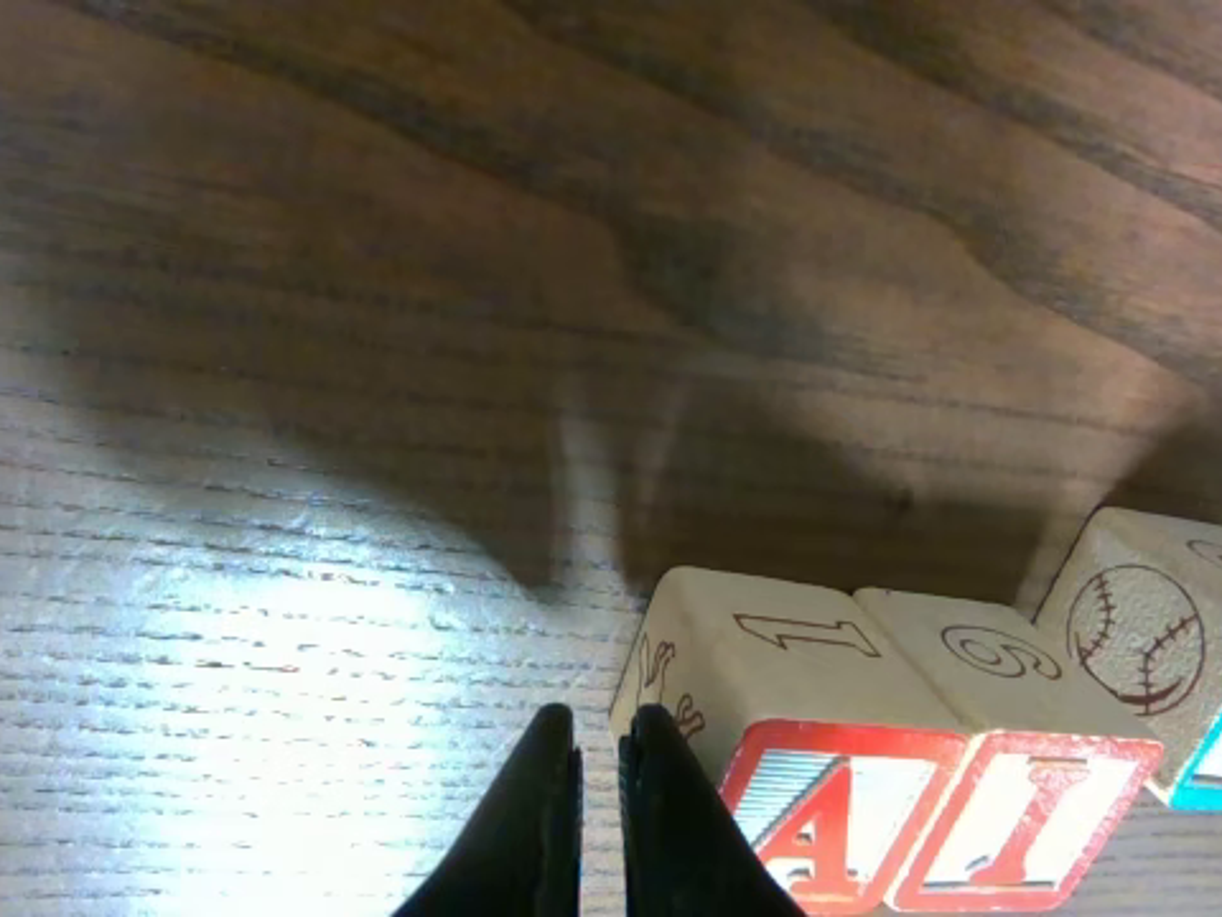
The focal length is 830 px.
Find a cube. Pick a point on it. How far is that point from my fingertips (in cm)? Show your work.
Where the fingertips would meet: at (585, 752), depth ≈ 9.5 cm
Cube: at (818, 724), depth ≈ 8.7 cm
Forward = object depth - fingertip depth = 8.7 - 9.5 = -0.8 cm
Right of the fingertips ≈ 2.5 cm
Down from the fingertips ≈ -0.6 cm
Distance = √(forward² + right² + down²) = √((-0.8)² + 2.5² + (-0.6)²) = 2.7 cm
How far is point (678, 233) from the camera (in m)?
0.092
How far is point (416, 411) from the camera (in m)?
0.094
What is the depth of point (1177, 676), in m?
0.109
